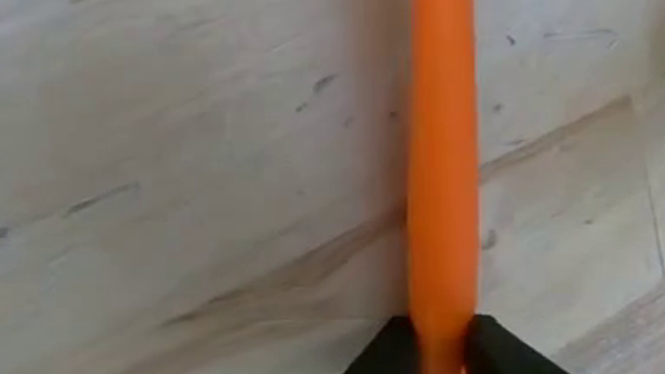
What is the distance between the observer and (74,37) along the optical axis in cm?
7.8

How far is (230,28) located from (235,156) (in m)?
0.02

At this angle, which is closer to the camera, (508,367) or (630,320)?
(508,367)

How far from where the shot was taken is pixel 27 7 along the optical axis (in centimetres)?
7.6

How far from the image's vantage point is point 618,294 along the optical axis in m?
0.12

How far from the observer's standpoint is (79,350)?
0.09m

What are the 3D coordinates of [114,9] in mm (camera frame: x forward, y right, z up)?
(78, -28, 23)

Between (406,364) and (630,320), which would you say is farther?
(630,320)

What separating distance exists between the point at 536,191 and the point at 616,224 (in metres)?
0.02

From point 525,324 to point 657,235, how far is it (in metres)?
0.04

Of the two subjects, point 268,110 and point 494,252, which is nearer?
point 268,110

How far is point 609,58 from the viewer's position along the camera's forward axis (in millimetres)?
103

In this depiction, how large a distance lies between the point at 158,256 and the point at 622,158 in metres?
0.09

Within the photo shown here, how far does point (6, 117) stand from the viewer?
7.8 centimetres

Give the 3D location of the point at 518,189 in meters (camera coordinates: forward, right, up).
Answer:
(0.105, 0.035, -0.001)

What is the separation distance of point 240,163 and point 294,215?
0.01 m

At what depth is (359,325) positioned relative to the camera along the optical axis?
97 millimetres

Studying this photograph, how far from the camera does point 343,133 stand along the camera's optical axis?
8.9 centimetres

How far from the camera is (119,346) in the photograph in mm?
88

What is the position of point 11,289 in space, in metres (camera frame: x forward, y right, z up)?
(0.082, -0.045, -0.015)

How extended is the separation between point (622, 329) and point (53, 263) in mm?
114
